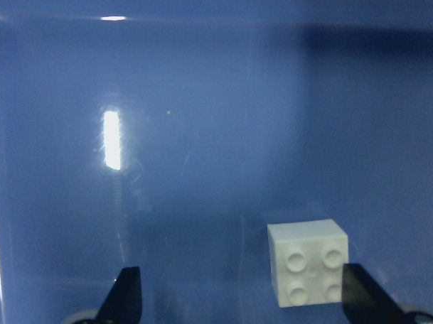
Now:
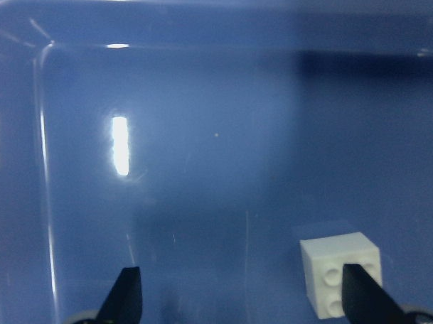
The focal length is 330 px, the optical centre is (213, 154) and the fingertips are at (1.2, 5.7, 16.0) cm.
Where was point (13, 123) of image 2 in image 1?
out of view
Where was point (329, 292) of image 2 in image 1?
[292, 278]
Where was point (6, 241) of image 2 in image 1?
out of view
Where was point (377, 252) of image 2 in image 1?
[346, 239]
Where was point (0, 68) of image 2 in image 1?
out of view
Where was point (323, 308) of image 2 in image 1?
[285, 296]
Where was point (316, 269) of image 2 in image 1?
[279, 254]
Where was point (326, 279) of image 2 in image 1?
[289, 265]
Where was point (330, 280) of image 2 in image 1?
[293, 265]
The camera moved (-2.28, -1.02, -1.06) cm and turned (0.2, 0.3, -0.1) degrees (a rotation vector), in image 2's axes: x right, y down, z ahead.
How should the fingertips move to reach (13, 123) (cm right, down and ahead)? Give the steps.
In image 1: out of view, so can't triangulate
Depth by eye ≈ 15.2 cm
Right of the camera = (x - centre x) * depth / focal length = (13 - 213) * 15.2 / 330 = -9.2 cm
Down from the camera = (y - centre y) * depth / focal length = (123 - 154) * 15.2 / 330 = -1.4 cm
Offset = (right, down, depth) - fingertips = (-9.2, -1.4, 15.2) - (1.2, 5.7, 16.0) = (-10.4, -7.1, -0.8) cm
Between the fingers? no
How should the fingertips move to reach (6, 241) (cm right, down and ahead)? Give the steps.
In image 1: out of view, so can't triangulate
Depth by eye ≈ 15.6 cm
Right of the camera = (x - centre x) * depth / focal length = (6 - 213) * 15.6 / 330 = -9.8 cm
Down from the camera = (y - centre y) * depth / focal length = (241 - 154) * 15.6 / 330 = 4.1 cm
Offset = (right, down, depth) - fingertips = (-9.8, 4.1, 15.6) - (1.2, 5.7, 16.0) = (-11.0, -1.6, -0.4) cm
Between the fingers? no
